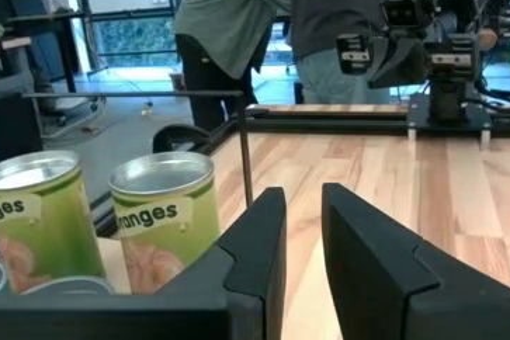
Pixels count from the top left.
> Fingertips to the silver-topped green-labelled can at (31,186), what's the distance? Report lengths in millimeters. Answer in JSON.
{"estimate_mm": 242}
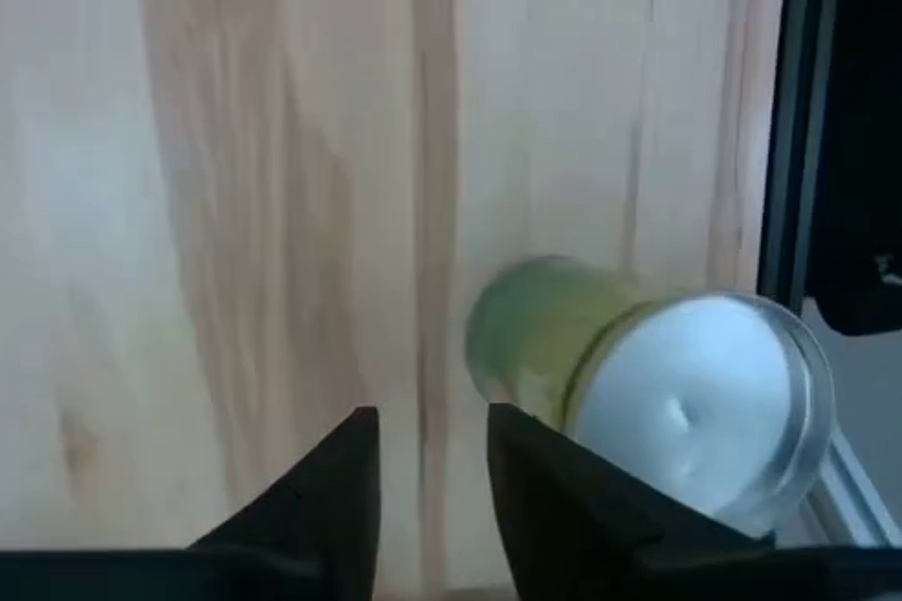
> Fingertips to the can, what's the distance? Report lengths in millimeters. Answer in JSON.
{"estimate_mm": 58}
